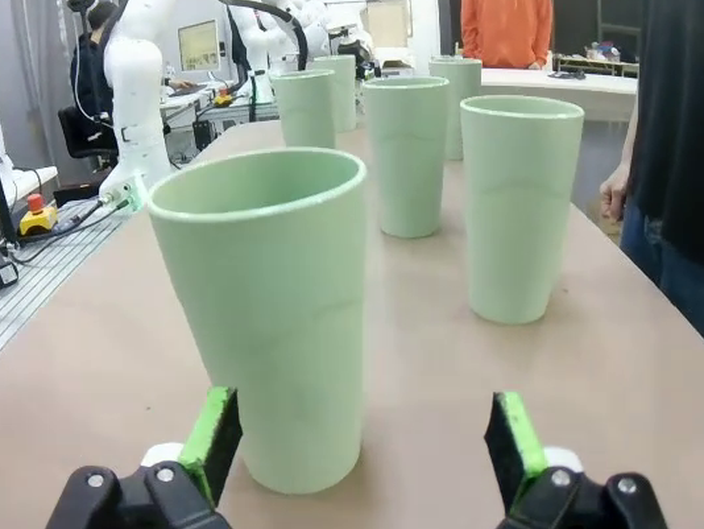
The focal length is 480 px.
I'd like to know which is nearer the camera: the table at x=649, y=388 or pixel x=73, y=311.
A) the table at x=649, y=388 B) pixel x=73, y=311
A) the table at x=649, y=388

